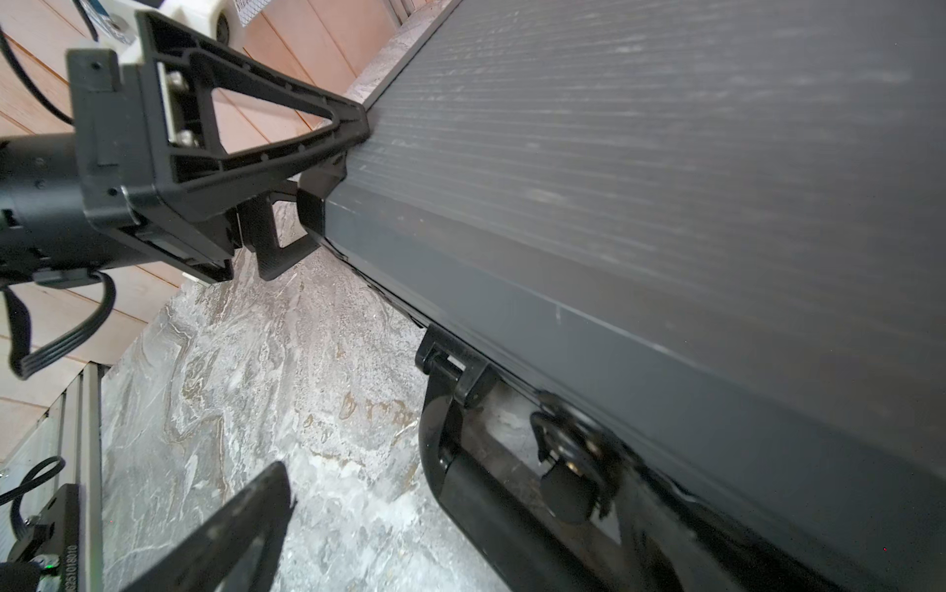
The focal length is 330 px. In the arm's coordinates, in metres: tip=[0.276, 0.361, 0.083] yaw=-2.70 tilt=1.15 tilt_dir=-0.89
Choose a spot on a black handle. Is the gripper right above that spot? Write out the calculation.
Black handle: pixel (487, 502)
Where the gripper would land: (512, 500)
Gap right in the picture ≈ -0.009 m
Gap up in the picture ≈ -0.001 m
Picture right, in the arm's axes = (cos(yaw), sin(yaw)) = (cos(-2.70), sin(-2.70)) = (-0.904, -0.427)
Picture up, in the arm's axes = (-sin(yaw), cos(yaw)) = (0.427, -0.904)
Move = gap right × picture right + gap up × picture up = -0.009 × (-0.904, -0.427) + (-0.001) × (0.427, -0.904) = (0.008, 0.005) m
New position = tip + move = (0.276, 0.361) + (0.008, 0.005) = (0.284, 0.366) m
Length of the move = √(0.008² + 0.005²) = 0.009 m
Lined up (within 0.02 m)? 0.009 < 0.02, so yes
